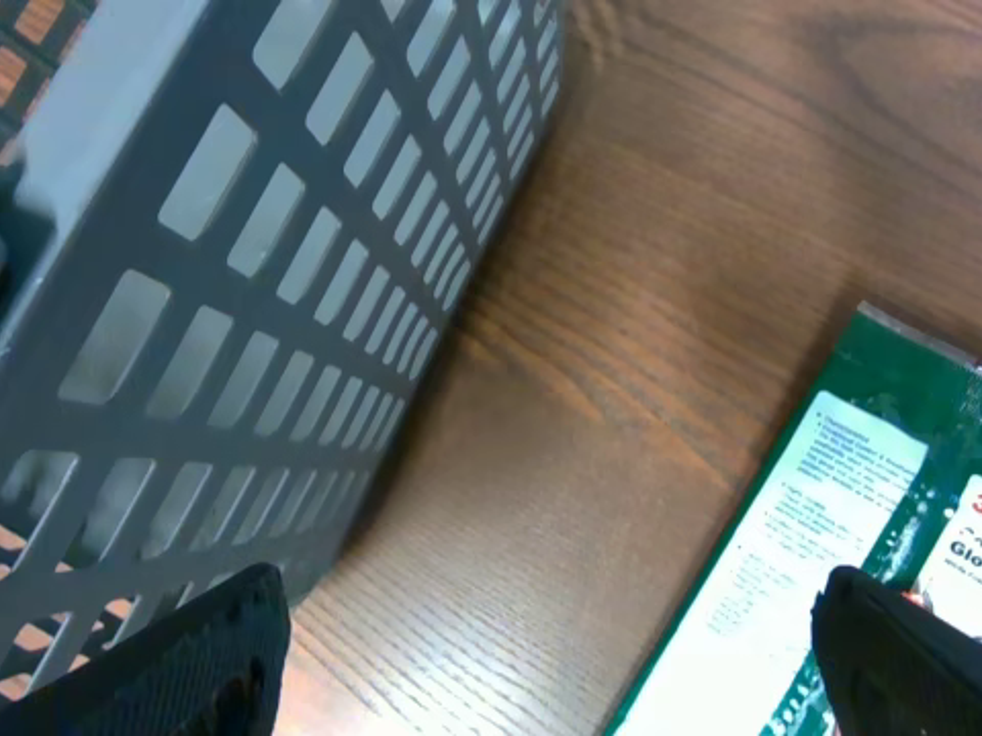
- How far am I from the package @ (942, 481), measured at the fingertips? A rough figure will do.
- 25 cm.
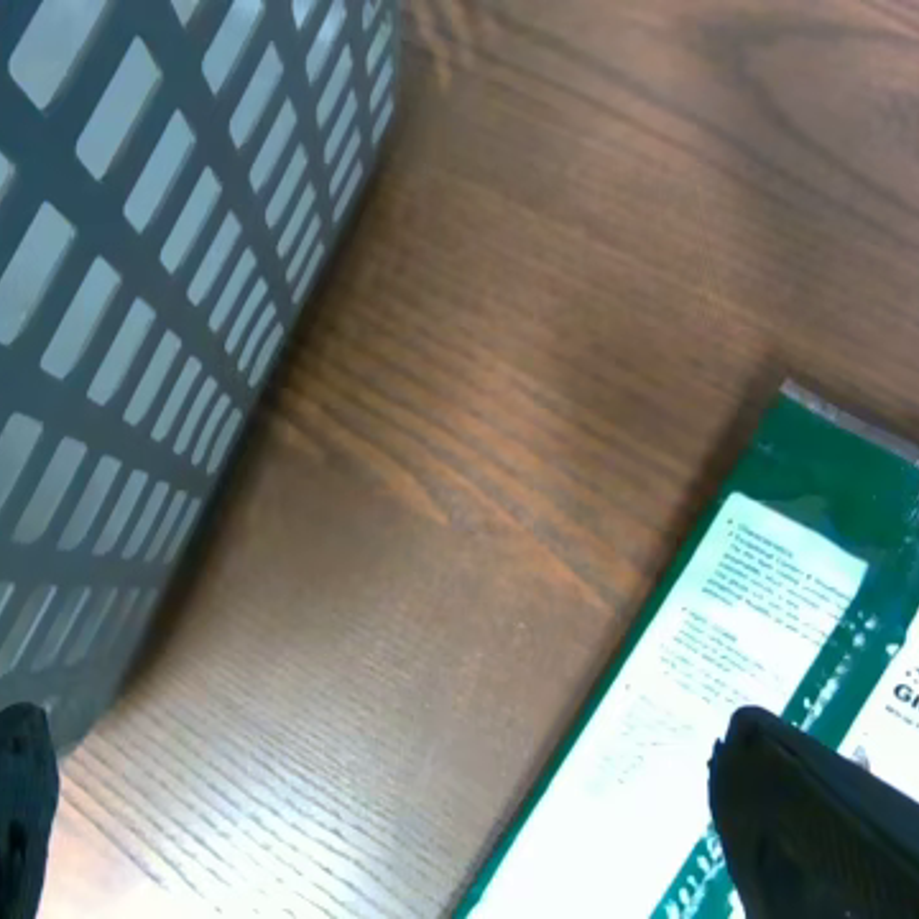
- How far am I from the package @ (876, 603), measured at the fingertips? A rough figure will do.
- 25 cm.
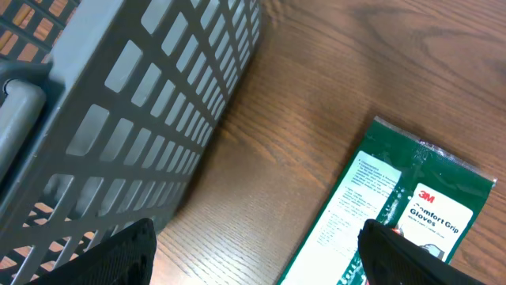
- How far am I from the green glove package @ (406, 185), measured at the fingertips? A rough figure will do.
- 25 cm.
